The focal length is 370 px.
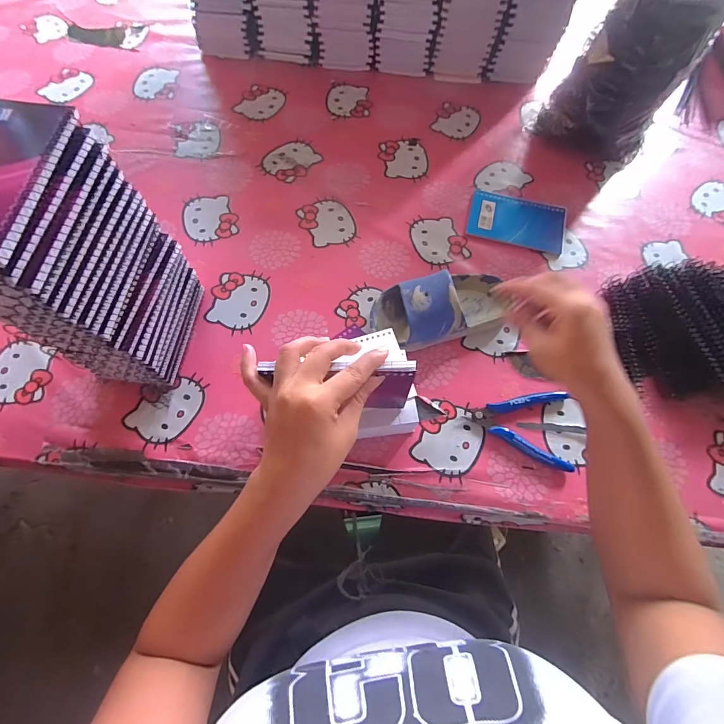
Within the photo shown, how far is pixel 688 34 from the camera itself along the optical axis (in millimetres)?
414

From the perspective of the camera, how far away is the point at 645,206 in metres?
0.542

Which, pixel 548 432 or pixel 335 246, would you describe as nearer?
pixel 548 432

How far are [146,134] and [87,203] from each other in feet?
1.304

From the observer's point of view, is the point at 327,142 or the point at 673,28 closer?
the point at 673,28

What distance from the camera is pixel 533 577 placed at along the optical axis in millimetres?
1161

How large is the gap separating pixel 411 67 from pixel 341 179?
0.892 ft

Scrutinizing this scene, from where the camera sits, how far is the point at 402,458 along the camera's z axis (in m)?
0.402

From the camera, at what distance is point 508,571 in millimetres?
1224

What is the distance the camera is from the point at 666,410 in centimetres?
42.5

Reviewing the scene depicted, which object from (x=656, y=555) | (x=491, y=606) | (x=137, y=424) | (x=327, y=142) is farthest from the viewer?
(x=327, y=142)

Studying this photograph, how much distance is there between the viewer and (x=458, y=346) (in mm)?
456

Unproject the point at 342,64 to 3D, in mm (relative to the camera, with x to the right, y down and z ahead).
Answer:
(-34, -513, 640)

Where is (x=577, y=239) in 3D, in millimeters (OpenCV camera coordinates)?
(305, -174, 523)

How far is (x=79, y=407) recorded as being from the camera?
0.414 metres

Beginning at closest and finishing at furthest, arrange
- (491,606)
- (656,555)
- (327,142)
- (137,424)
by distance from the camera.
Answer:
1. (656,555)
2. (137,424)
3. (491,606)
4. (327,142)

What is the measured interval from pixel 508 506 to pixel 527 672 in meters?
0.178

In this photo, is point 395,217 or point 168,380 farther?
point 395,217

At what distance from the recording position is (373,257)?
1.638 ft

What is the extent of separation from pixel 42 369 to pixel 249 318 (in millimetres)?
246

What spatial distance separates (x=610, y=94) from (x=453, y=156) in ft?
0.682

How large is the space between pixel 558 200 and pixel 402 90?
323 mm

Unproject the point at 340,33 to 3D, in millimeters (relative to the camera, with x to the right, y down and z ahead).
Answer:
(-34, -532, 599)
